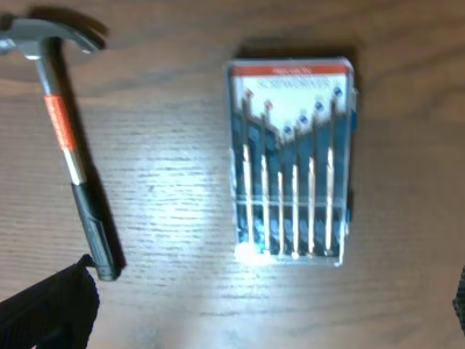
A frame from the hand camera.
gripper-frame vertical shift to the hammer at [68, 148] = down by 2 centimeters
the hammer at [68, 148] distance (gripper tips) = 20 centimeters
